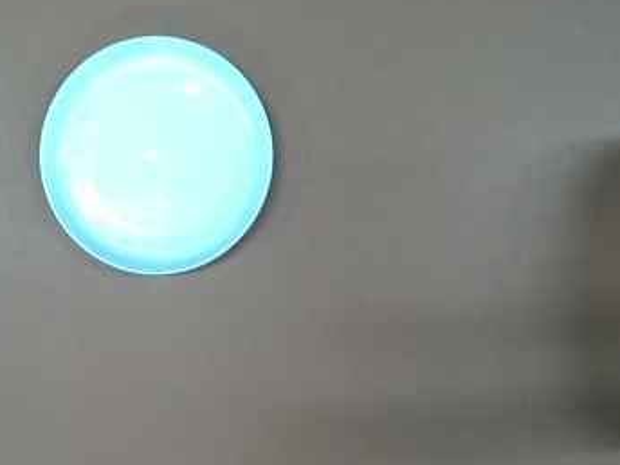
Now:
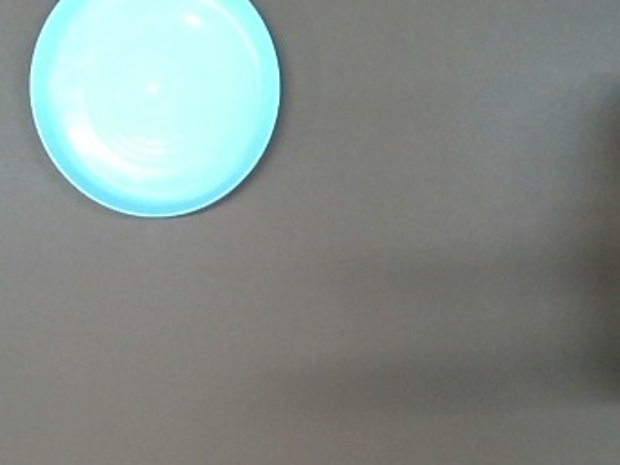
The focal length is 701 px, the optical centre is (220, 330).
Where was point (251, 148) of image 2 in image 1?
[246, 211]
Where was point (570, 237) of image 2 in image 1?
[551, 291]
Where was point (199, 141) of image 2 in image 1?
[197, 204]
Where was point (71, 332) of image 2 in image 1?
[75, 384]
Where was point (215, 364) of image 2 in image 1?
[213, 415]
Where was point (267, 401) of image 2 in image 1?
[264, 450]
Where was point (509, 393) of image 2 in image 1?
[499, 442]
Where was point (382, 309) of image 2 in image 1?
[374, 361]
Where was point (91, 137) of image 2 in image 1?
[96, 201]
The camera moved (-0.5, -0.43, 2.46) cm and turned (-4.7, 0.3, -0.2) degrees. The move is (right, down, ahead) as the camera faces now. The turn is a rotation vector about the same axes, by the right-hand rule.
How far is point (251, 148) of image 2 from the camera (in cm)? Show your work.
Match in image 1: (246, 211)
Lens distortion: small
With the camera's turn undone = (246, 211) rotated by (4.7, -0.3, 0.2) degrees = (243, 151)
Parallax in x = 243 − 251 = -8 px, too small to triangulate
Depth ≈ 53.0 cm
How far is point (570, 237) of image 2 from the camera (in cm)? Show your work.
Match in image 1: (551, 291)
Lens distortion: small
With the camera's turn undone = (551, 291) rotated by (4.7, -0.3, 0.2) degrees = (549, 234)
Parallax in x = 549 − 570 = -21 px
Pixels from centre = 549 − 220 = 329 px
Depth = (focal length × move right − pixels from centre × move ahead) ÷ parallax = (701 × (-0.5) − 329 × 2.46) ÷ (-21) = (-350.5 − 809.34) ÷ (-21) = -1159.84 ÷ (-21) = 55.2 cm
